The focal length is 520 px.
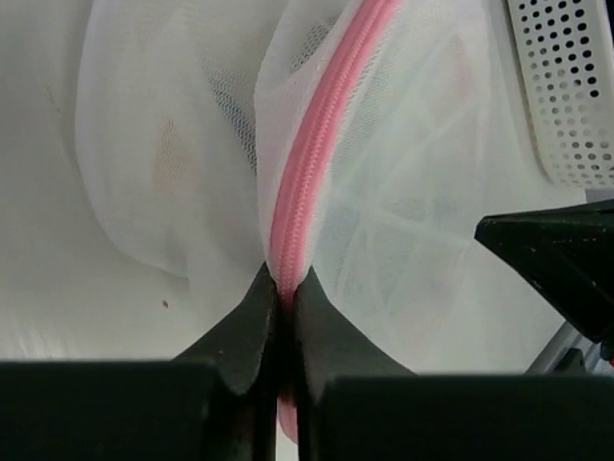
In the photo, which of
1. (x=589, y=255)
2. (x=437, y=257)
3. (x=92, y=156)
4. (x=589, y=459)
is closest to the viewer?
(x=589, y=459)

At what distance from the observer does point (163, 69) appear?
201mm

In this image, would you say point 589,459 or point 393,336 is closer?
point 589,459

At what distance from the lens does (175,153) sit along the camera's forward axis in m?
0.20

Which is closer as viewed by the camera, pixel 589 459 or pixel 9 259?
pixel 589 459

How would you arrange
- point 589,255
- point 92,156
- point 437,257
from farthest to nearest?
point 589,255 → point 437,257 → point 92,156

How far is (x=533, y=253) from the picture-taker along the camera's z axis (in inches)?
10.75

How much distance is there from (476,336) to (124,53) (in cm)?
34.4

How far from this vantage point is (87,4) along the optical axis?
20.6 centimetres

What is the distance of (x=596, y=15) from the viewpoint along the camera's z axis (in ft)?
1.40

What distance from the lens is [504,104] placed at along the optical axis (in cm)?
48.1

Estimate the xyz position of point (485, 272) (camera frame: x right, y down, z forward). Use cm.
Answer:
(14.9, 3.5, 44.3)

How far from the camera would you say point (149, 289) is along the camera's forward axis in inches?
8.83

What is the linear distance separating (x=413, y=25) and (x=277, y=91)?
0.06 m

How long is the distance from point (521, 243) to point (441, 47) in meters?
0.14

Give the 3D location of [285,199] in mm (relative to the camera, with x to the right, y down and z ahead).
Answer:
(-5, -7, 116)

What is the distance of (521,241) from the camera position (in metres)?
0.28

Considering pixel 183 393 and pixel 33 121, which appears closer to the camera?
pixel 183 393

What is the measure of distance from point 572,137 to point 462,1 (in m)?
0.38

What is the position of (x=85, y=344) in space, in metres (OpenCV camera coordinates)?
(-0.087, 0.045, 0.204)

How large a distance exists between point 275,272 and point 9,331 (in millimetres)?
121

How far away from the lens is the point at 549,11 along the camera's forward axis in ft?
1.50

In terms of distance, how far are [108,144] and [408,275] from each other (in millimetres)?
132
